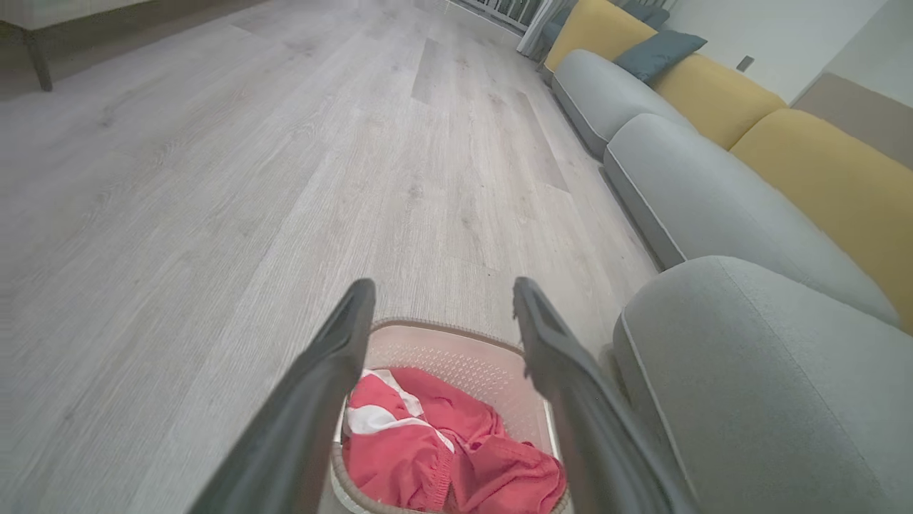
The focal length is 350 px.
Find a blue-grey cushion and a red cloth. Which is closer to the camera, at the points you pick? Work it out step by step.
Blue-grey cushion: at (654, 54), depth ≈ 245.5 cm
Red cloth: at (429, 448), depth ≈ 41.1 cm
Compare the depths: 41.1 < 245.5
Closer: red cloth
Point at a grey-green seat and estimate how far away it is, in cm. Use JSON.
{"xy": [768, 373], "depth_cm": 48.8}
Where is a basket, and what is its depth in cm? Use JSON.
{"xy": [473, 361], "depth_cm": 56.4}
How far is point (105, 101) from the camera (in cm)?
78.8
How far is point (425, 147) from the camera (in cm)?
125.6
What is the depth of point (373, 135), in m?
1.17
